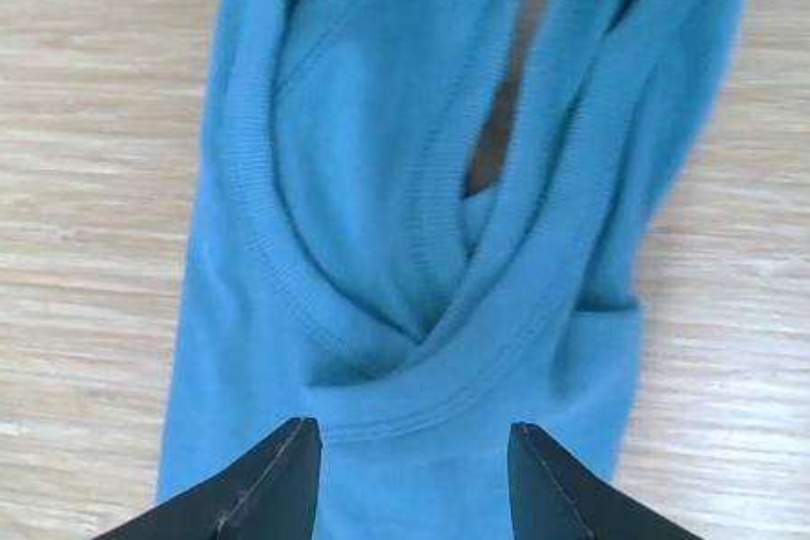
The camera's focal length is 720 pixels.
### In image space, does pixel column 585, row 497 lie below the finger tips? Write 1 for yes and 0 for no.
1.

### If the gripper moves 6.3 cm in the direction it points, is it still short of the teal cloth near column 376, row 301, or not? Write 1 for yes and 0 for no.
1

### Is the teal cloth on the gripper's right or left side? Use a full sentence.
Measured against the claw, the teal cloth lies left.

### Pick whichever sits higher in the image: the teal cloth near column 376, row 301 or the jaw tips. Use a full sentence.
In the image, the teal cloth near column 376, row 301 appears higher than the jaw tips.

